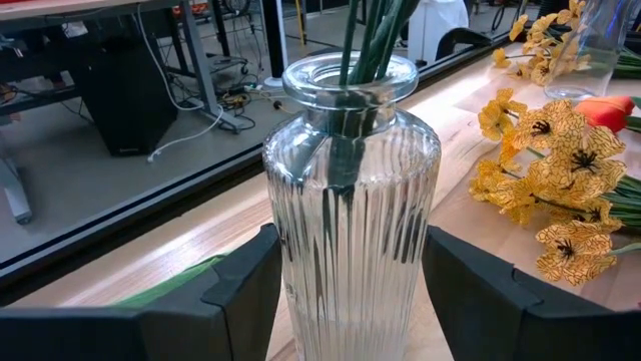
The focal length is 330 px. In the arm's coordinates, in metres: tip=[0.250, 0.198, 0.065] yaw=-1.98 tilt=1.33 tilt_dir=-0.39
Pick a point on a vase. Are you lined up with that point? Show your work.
Vase: pixel (353, 153)
Spot straight below the gripper: (353, 239)
Error right in the image ≈ -0.002 m
Error up in the image ≈ -0.012 m (measured in the arm's xy plane; from this camera angle, the point appears above the landing spot)
Image right, in the arm's axes = (cos(yaw), sin(yaw)) = (cos(-1.98), sin(-1.98)) = (-0.398, -0.917)
Image up, in the arm's axes = (-sin(yaw), cos(yaw)) = (0.917, -0.398)
Move = error right × image right + error up × image up = -0.002 × (-0.398, -0.917) + (-0.012) × (0.917, -0.398) = (-0.010, 0.007) m
Goal = tip + move = (0.250, 0.198) + (-0.010, 0.007) = (0.240, 0.205) m
Length of the move = √((-0.010)² + 0.007²) = 0.012 m
Lined up (within 0.02 m)? 0.012 < 0.02, so yes
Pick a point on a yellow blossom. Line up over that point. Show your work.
Yellow blossom: pixel (575, 260)
Spot straight below the gripper: (353, 239)
Error right in the image ≈ 0.109 m
Error up in the image ≈ 0.028 m (measured in the arm's xy plane; from this camera angle, the point appears below the landing spot)
Image right, in the arm's axes = (cos(yaw), sin(yaw)) = (cos(-1.98), sin(-1.98)) = (-0.398, -0.917)
Image up, in the arm's axes = (-sin(yaw), cos(yaw)) = (0.917, -0.398)
Move = error right × image right + error up × image up = 0.109 × (-0.398, -0.917) + 0.028 × (0.917, -0.398) = (-0.018, -0.111) m
Goal = tip + move = (0.250, 0.198) + (-0.018, -0.111) = (0.232, 0.087) m
Length of the move = √((-0.018)² + (-0.111)²) = 0.112 m
Lined up already (within 0.02 m)? 0.112 ≥ 0.02, so no
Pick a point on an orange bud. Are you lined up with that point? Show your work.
Orange bud: pixel (606, 110)
Spot straight below the gripper: (353, 239)
Error right in the image ≈ 0.248 m
Error up in the image ≈ 0.203 m
Image right, in the arm's axes = (cos(yaw), sin(yaw)) = (cos(-1.98), sin(-1.98)) = (-0.398, -0.917)
Image up, in the arm's axes = (-sin(yaw), cos(yaw)) = (0.917, -0.398)
Move = error right × image right + error up × image up = 0.248 × (-0.398, -0.917) + 0.203 × (0.917, -0.398) = (0.087, -0.308) m
Goal = tip + move = (0.250, 0.198) + (0.087, -0.308) = (0.337, -0.110) m
Length of the move = √(0.087² + (-0.308)²) = 0.320 m
Lined up (within 0.02 m)? 0.320 ≥ 0.02, so no
